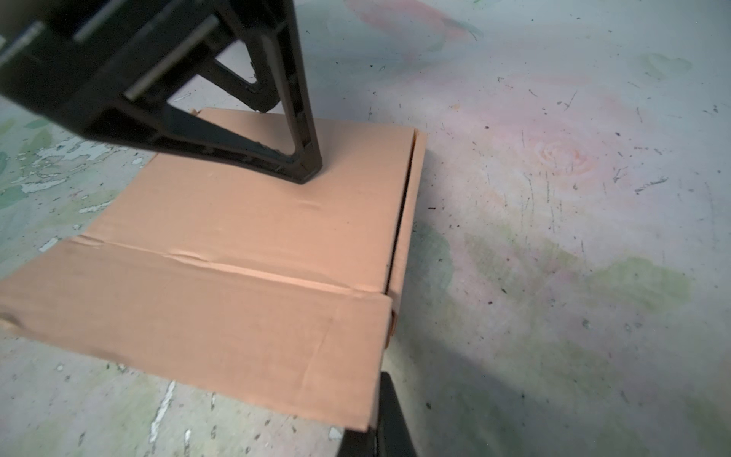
Determine whether the box located at (x=229, y=283) is positioned to the right of the gripper in the frame. True or false?
Answer: false
up/down in my cam frame to face the box located at (x=229, y=283)
Reply in plain English.
Answer: Up in the wrist-cam view.
remaining TCP advance to the box located at (x=229, y=283)? Reply in plain English.
Answer: Still 1.6 cm.
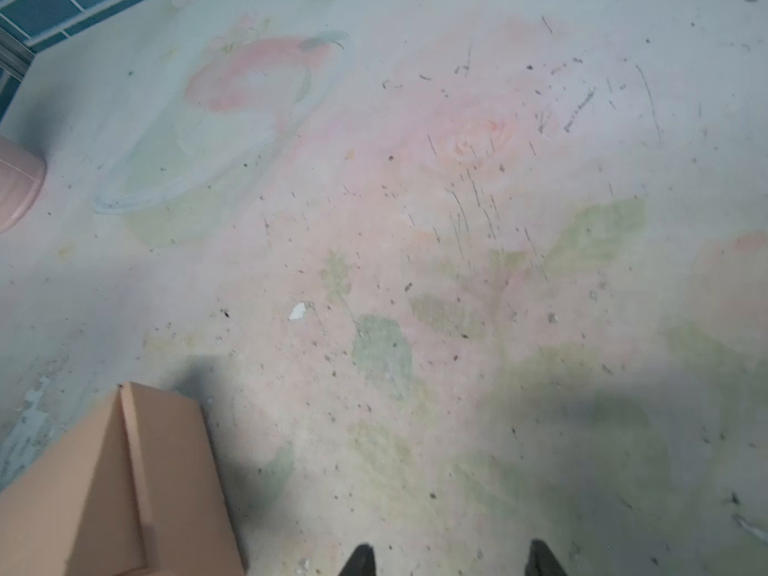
Determine whether the box located at (x=96, y=557) is positioned to the right of the gripper in the frame. True or false?
Answer: false
remaining TCP advance to the box located at (x=96, y=557)? Reply in plain English.
Answer: Still 2.6 cm.
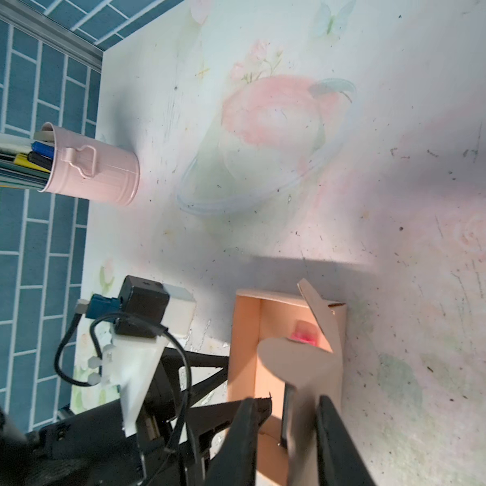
Determine whether the paper box located at (x=255, y=378) is positioned to the right of the gripper in the frame. True or false?
Answer: false
remaining TCP advance to the paper box located at (x=255, y=378)? Reply in plain English.
Answer: Still 13.8 cm.
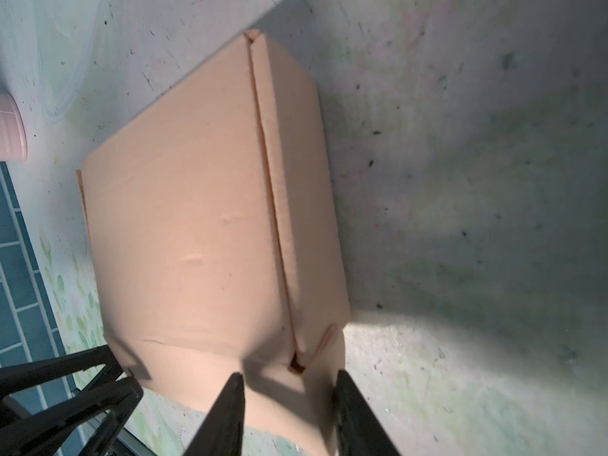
Determine whether the paper box located at (x=208, y=203) is positioned to the right of the gripper in the frame. True or false?
Answer: false
remaining TCP advance to the paper box located at (x=208, y=203)? Reply in plain English.
Answer: Still 2.9 cm.
